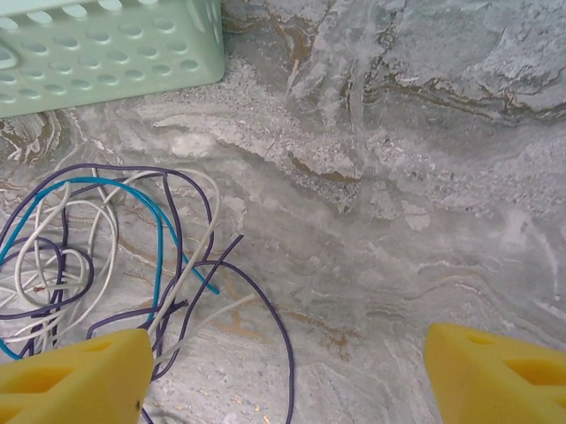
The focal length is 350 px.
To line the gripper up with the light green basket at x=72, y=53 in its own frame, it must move 7.1 cm up.
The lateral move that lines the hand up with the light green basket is 9.6 cm to the left.
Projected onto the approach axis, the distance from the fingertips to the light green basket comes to 10.1 cm.
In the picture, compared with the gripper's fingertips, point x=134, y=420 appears lower.
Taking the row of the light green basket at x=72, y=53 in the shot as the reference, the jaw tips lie below it.
